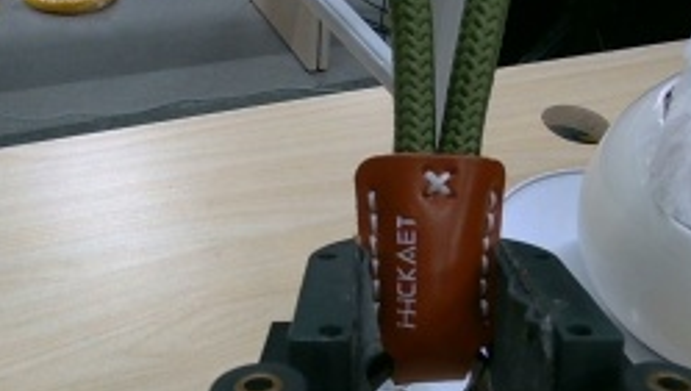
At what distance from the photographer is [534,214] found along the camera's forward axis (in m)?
0.315

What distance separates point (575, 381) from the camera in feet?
0.229

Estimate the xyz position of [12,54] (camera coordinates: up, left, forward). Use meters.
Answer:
(0.385, 0.912, 1.743)

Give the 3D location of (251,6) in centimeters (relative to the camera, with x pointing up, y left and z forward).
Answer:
(63.1, 31.2, 210.8)

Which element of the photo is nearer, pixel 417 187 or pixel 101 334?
pixel 417 187

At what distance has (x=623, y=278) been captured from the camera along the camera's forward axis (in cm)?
21.6

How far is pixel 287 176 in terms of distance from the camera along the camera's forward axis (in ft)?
1.135

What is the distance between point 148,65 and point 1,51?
39.6 centimetres

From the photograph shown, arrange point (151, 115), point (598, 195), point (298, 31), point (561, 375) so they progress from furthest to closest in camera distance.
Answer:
1. point (298, 31)
2. point (151, 115)
3. point (598, 195)
4. point (561, 375)

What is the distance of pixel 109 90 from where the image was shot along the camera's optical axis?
1.643 m

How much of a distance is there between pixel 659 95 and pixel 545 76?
262 mm

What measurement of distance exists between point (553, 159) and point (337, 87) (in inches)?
55.17

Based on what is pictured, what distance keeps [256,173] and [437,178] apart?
0.876 ft

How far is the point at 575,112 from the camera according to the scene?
0.435 m

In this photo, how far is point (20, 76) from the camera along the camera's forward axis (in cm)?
166.0

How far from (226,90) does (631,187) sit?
1.563 meters

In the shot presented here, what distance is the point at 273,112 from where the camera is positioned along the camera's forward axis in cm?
39.7

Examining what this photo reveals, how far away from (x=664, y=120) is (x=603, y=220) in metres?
0.045

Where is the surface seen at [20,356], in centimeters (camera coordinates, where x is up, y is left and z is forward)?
(-6.4, 12.8, 24.1)

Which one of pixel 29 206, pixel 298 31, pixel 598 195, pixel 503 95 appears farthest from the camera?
pixel 298 31

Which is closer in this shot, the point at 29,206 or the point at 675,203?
the point at 675,203

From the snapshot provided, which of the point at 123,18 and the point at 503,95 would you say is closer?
the point at 503,95

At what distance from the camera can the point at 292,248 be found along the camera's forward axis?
0.988ft
